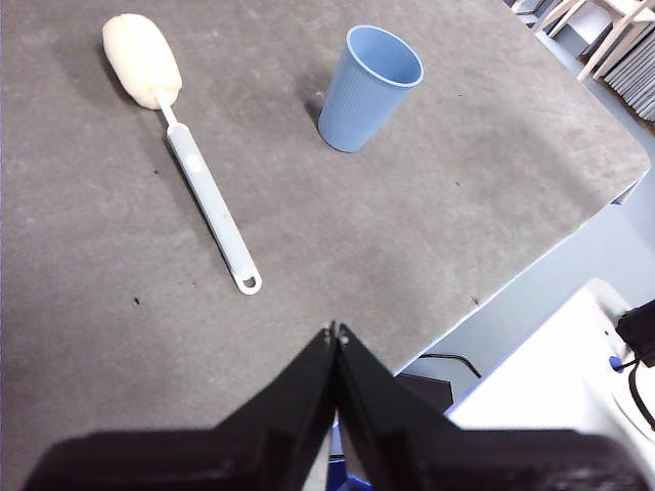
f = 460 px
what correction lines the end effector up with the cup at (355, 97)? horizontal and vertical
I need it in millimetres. 19 mm right; 50 mm up
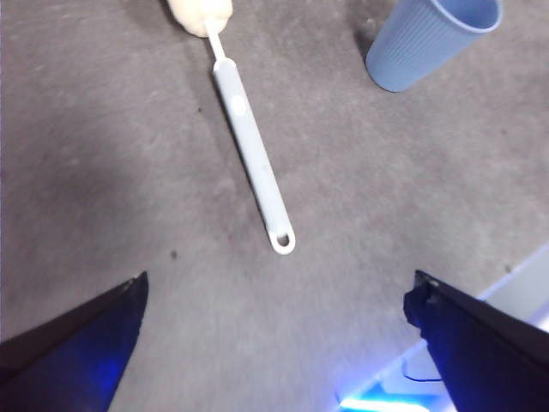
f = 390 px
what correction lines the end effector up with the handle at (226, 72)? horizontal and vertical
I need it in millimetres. 45 mm left; 63 mm up
